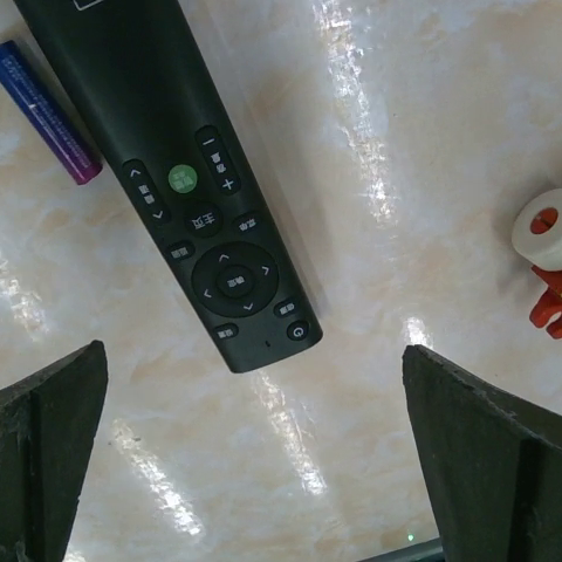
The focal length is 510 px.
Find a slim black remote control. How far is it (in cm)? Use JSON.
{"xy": [120, 47], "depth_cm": 13.7}
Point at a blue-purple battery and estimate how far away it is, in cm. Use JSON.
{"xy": [6, 63], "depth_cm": 14.2}
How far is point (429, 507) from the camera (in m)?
0.274
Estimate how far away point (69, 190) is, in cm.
16.9
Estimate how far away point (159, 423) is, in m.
0.224
